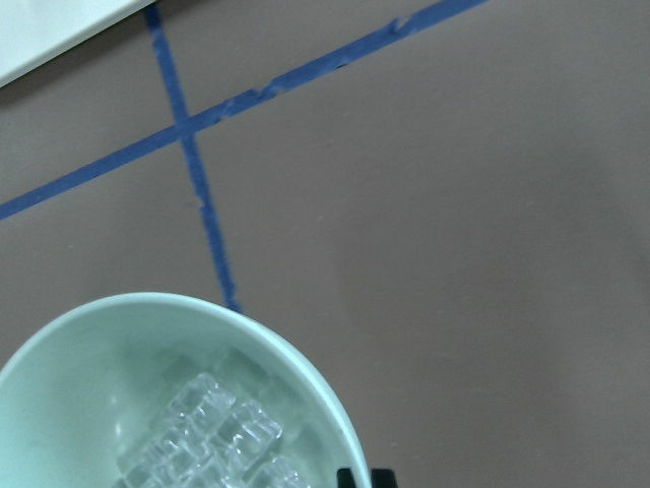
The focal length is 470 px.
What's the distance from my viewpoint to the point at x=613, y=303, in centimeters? 23.3 centimeters
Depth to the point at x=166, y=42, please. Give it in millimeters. 300 millimeters
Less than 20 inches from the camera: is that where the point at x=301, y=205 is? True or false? true
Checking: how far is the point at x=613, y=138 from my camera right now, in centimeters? 23.5 centimeters
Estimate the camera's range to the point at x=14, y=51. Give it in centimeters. 32.7 centimeters
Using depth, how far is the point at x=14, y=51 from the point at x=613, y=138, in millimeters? 383 millimeters
